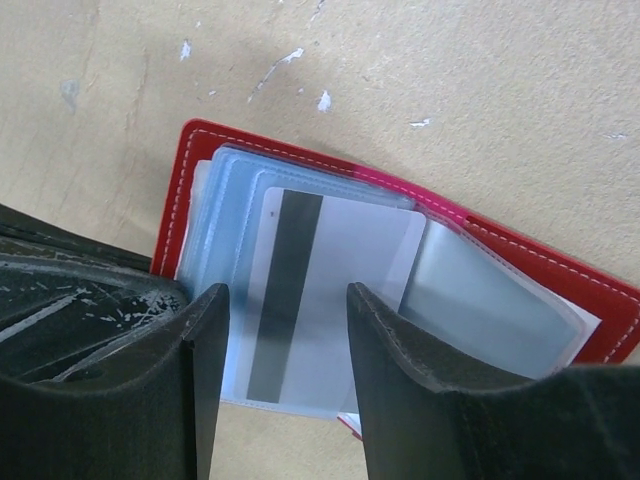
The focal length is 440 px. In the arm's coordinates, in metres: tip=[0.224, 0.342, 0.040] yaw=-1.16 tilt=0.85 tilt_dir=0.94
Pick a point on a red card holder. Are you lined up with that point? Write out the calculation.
Red card holder: pixel (627, 309)
Where the gripper would land, going straight down: (287, 291)
Offset right in the image ≈ 0.099 m
Offset up in the image ≈ 0.002 m
Image right, in the arm's axes = (cos(yaw), sin(yaw)) = (cos(-1.16), sin(-1.16)) = (0.399, -0.917)
Image up, in the arm's axes = (-sin(yaw), cos(yaw)) = (0.917, 0.399)
Move = offset right * image right + offset up * image up = 0.099 * (0.399, -0.917) + 0.002 * (0.917, 0.399) = (0.041, -0.090) m
New position = tip + move = (0.224, 0.342) + (0.041, -0.090) = (0.265, 0.252) m
Distance to move = sqrt(0.041^2 + (-0.090)^2) = 0.099 m
Lined up (within 0.02 m)? 0.099 >= 0.02, so no
